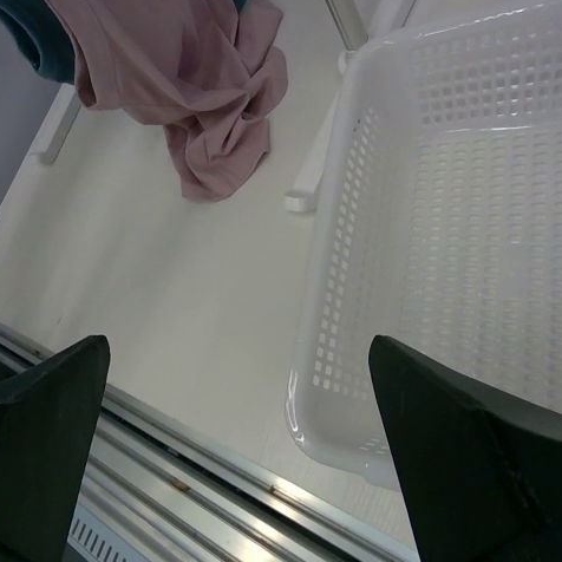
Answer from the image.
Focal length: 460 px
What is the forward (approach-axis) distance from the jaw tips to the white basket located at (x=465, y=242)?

20.1 centimeters

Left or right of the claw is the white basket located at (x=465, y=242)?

right

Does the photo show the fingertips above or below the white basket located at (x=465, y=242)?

below

